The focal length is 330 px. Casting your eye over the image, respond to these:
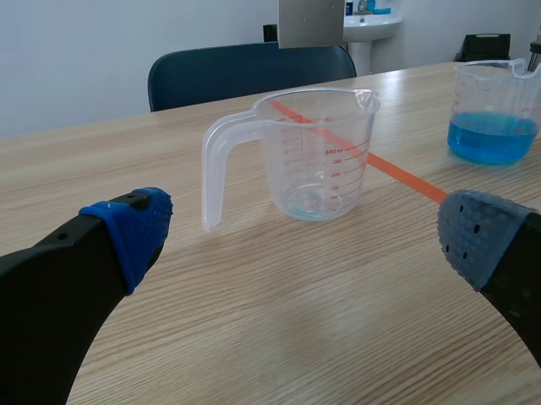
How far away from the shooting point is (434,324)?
182mm

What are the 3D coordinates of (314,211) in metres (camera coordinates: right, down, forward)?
(0.032, 0.002, 0.265)

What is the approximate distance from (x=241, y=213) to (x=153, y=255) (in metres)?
0.19

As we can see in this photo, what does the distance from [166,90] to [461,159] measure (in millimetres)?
524

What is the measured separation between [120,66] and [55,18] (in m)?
0.26

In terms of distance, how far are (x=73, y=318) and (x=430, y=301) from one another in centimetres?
18.7

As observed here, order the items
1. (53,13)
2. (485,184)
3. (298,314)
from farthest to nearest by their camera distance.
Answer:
(53,13), (485,184), (298,314)

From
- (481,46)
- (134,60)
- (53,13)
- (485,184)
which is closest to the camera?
(485,184)

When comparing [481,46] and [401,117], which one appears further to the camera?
[481,46]

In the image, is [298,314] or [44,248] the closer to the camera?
[44,248]

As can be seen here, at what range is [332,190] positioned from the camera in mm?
252

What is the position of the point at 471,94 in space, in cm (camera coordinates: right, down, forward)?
(18.5, -10.6, 30.8)

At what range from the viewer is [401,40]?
7.199 ft

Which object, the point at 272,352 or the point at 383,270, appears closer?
the point at 272,352

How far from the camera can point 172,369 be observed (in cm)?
17.0

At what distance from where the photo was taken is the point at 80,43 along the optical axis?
119.7cm

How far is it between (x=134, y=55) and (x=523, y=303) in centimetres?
157.5

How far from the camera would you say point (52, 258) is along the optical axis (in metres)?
0.07

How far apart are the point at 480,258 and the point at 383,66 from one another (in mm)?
2569

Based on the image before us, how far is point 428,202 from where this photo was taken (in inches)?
11.21

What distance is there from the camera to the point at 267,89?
0.69m

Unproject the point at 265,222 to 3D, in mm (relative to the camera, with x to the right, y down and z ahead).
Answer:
(-7, 12, 275)

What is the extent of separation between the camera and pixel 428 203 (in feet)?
0.93
